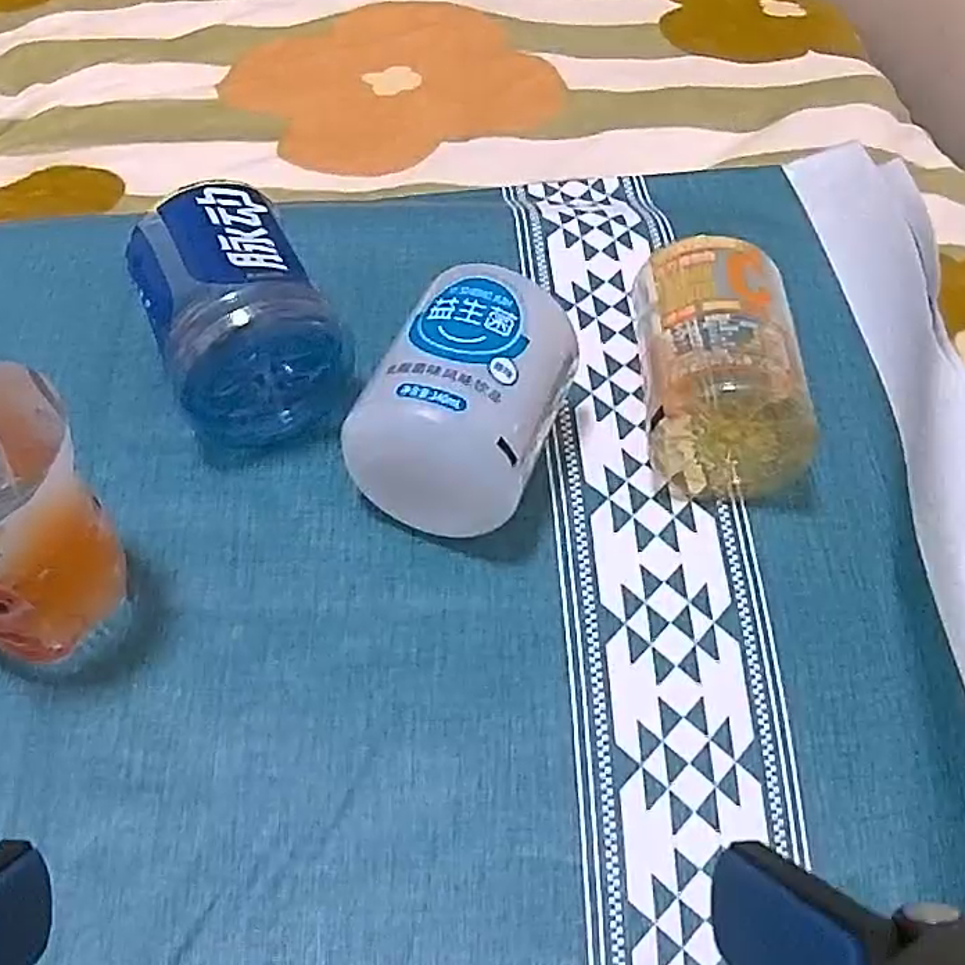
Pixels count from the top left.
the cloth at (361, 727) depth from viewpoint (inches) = 12
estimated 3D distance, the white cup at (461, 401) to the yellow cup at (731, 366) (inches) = 4
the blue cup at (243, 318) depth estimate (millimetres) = 327
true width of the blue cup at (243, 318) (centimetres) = 6
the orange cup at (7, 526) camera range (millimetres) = 261
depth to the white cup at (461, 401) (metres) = 0.30
